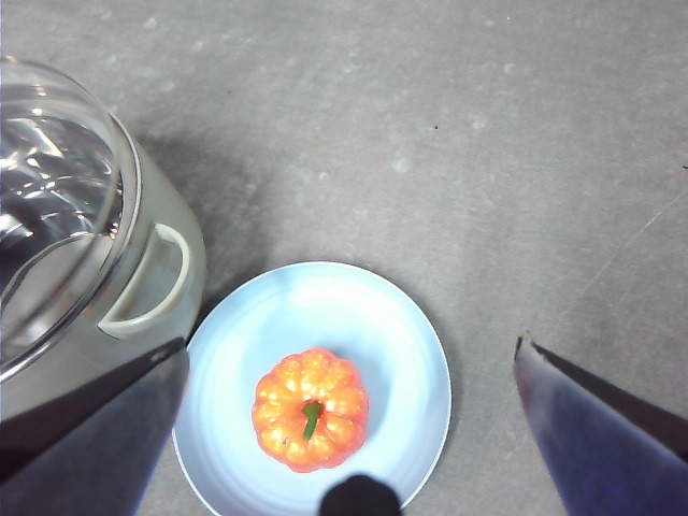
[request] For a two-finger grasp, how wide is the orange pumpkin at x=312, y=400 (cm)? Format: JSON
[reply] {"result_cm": 7.4}
